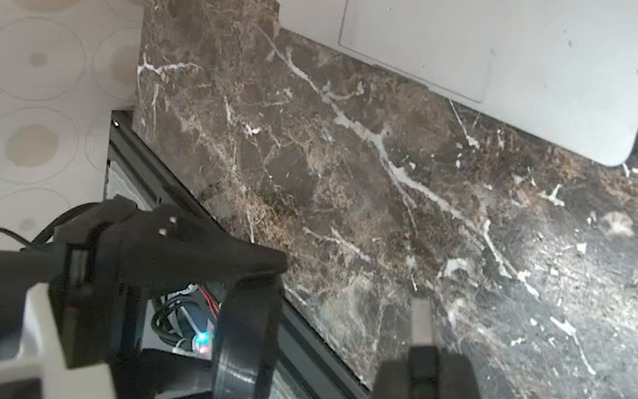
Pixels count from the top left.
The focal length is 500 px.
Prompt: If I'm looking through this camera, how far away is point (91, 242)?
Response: 26.1 centimeters.

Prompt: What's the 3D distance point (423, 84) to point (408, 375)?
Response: 23.0 centimeters.

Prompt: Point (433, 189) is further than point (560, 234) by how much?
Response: 6.6 centimeters.

